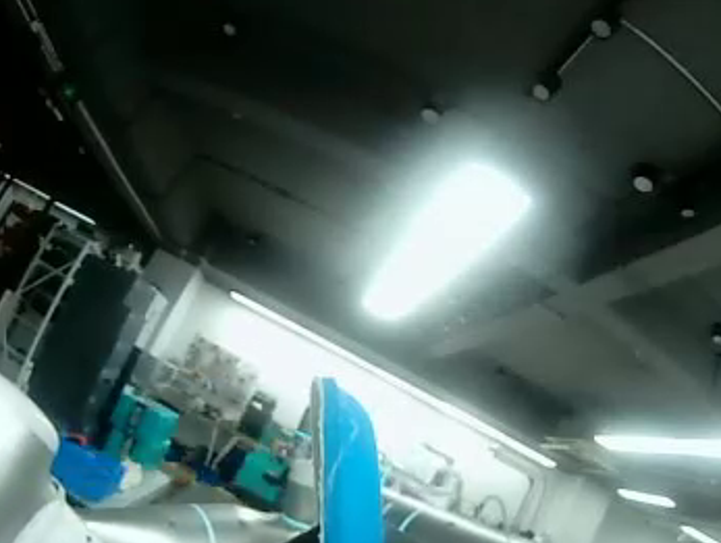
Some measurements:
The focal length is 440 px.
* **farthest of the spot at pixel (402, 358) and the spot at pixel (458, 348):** spot at pixel (402, 358)
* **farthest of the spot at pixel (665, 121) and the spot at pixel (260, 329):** spot at pixel (260, 329)
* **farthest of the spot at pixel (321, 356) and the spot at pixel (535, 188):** spot at pixel (321, 356)
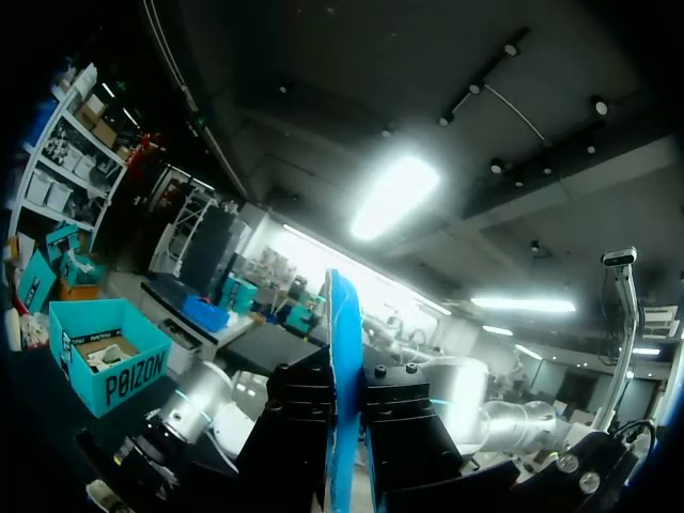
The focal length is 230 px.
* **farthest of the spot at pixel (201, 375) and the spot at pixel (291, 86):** spot at pixel (291, 86)
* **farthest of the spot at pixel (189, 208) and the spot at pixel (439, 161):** spot at pixel (189, 208)
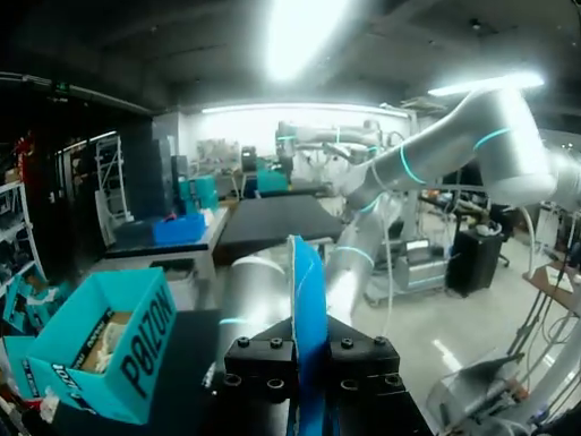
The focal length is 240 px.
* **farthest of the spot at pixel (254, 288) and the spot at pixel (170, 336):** spot at pixel (170, 336)
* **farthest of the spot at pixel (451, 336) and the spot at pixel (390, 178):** spot at pixel (451, 336)
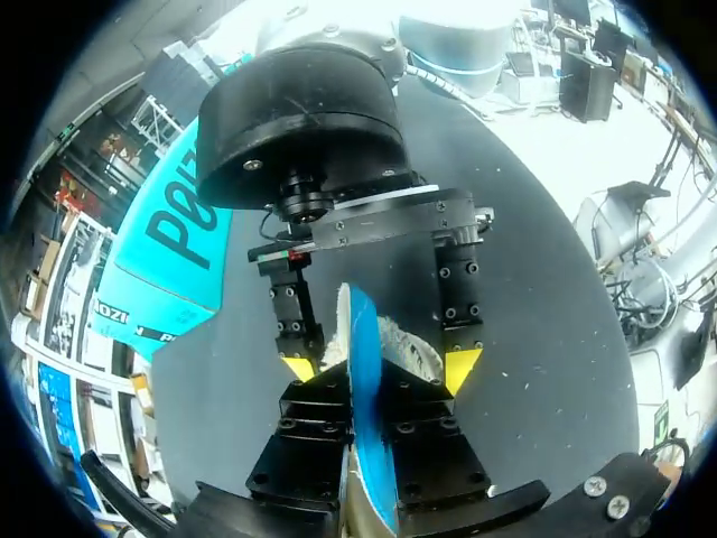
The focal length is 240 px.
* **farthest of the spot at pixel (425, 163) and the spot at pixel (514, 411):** spot at pixel (425, 163)
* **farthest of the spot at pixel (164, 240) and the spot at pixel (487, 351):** spot at pixel (164, 240)
